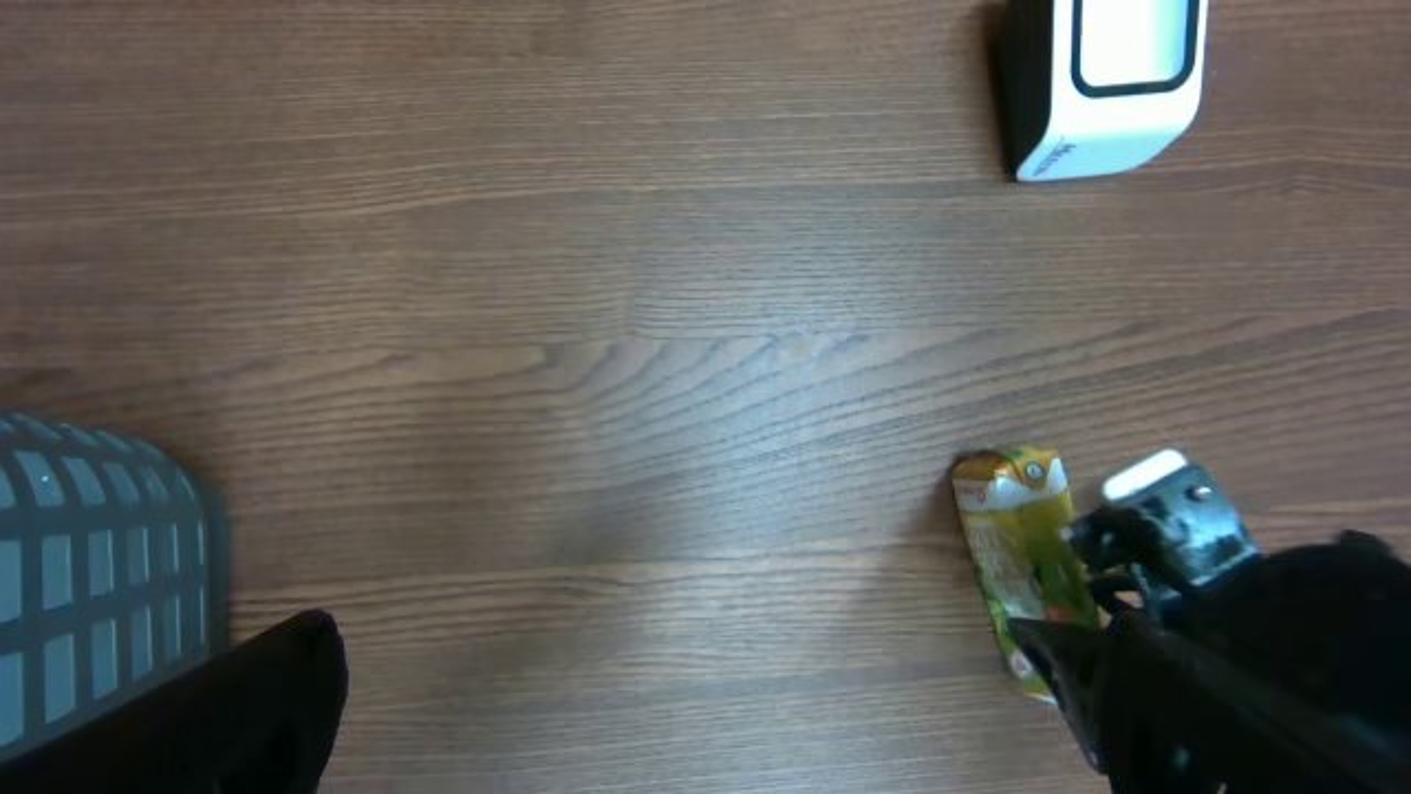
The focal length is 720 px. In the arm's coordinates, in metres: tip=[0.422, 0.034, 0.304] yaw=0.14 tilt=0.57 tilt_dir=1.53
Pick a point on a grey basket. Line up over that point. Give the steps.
Grey basket: pixel (115, 576)
Where the gripper would land: (644, 518)
Error right in the image ≈ -0.211 m
Error up in the image ≈ -0.019 m
Image right, in the arm's axes = (cos(yaw), sin(yaw)) = (cos(0.14), sin(0.14)) = (0.990, 0.140)
Image up, in the arm's axes = (-sin(yaw), cos(yaw)) = (-0.140, 0.990)
Move = error right × image right + error up × image up = -0.211 × (0.990, 0.140) + (-0.019) × (-0.140, 0.990) = (-0.206, -0.048) m
Goal = tip + move = (0.422, 0.034) + (-0.206, -0.048) = (0.216, -0.014) m
Length of the move = √((-0.206)² + (-0.048)²) = 0.212 m
Already lined up (within 0.02 m)? 0.212 ≥ 0.02, so no
